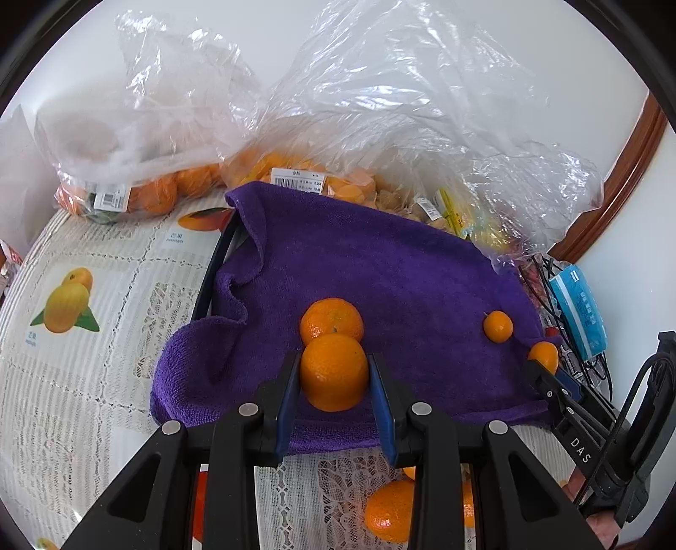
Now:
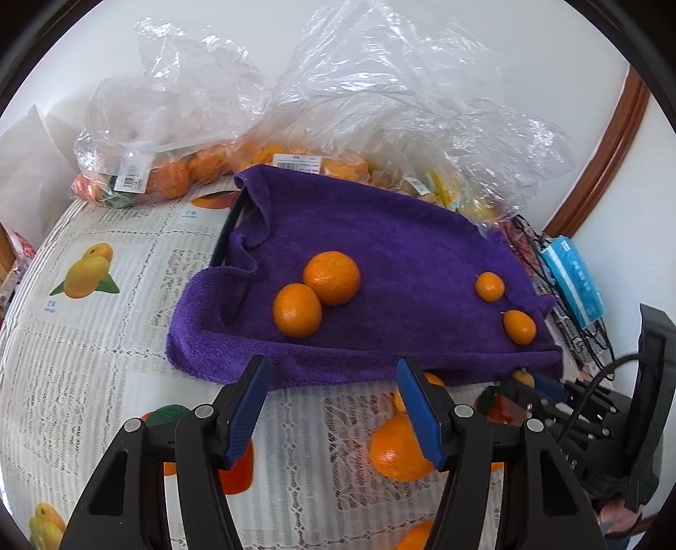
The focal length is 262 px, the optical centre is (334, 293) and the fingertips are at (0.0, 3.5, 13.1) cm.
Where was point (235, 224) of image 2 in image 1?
[224, 256]
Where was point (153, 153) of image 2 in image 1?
[134, 169]
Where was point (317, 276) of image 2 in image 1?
[314, 331]
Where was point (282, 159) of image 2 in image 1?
[281, 175]
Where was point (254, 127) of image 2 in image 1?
[247, 143]
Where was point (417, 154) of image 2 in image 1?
[430, 173]
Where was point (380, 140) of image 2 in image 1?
[392, 157]
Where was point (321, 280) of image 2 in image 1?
[319, 335]
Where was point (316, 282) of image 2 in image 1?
[314, 337]
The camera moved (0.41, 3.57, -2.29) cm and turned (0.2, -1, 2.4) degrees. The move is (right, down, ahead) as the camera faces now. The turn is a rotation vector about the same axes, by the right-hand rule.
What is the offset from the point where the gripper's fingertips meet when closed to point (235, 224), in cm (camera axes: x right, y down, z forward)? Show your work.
Match in image 1: (224, 256)
Lens distortion: too large to triangulate
Estimated depth ≈ 19.9 cm
Right of the camera ≈ -8.2 cm
Down from the camera ≈ -5.7 cm
Offset = (right, down, depth) − fingertips = (-8.2, -5.7, 19.9) − (0.0, 3.5, 13.1) = (-8.2, -9.2, 6.8) cm
If I closed now, would that point be between the fingertips? no
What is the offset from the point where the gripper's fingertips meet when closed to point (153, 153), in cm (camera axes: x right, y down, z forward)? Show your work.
Match in image 1: (134, 169)
Lens distortion: too large to triangulate
Estimated depth ≈ 17.0 cm
Right of the camera ≈ -16.6 cm
Down from the camera ≈ -12.8 cm
Offset = (right, down, depth) − fingertips = (-16.6, -12.8, 17.0) − (0.0, 3.5, 13.1) = (-16.6, -16.3, 3.9) cm
If I closed now, would that point be between the fingertips? no
